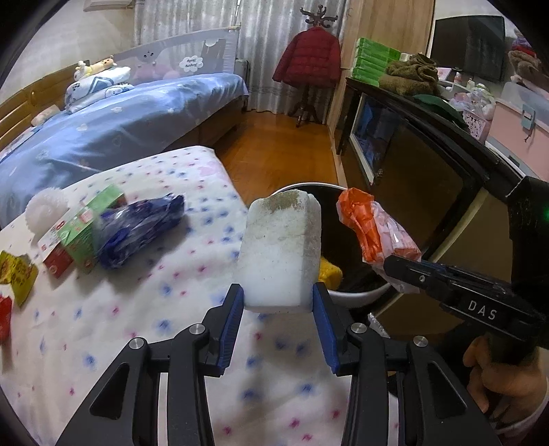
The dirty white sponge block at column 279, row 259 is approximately 5.0 centimeters in width.
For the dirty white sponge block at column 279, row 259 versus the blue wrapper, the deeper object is the blue wrapper.
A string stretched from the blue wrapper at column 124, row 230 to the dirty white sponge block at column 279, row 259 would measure 13.2 centimeters.
